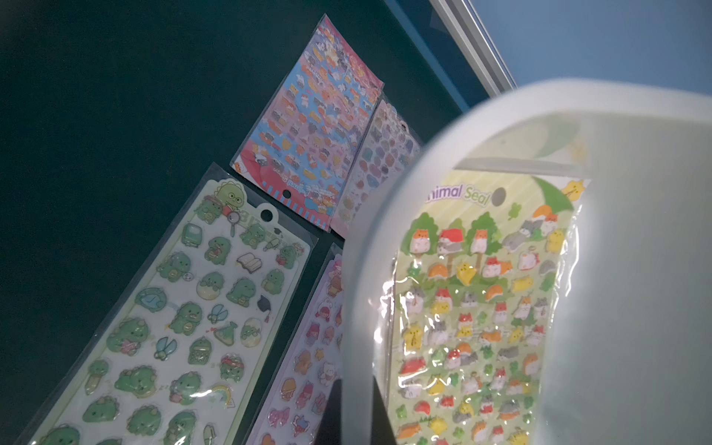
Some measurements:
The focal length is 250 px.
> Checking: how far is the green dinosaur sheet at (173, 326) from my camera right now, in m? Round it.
0.16
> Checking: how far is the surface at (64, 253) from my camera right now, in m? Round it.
0.14
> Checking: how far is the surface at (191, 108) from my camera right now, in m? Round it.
0.18
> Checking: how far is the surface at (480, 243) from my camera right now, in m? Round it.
0.12
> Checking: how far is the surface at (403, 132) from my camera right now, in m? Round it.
0.33
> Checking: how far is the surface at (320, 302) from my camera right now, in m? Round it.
0.22
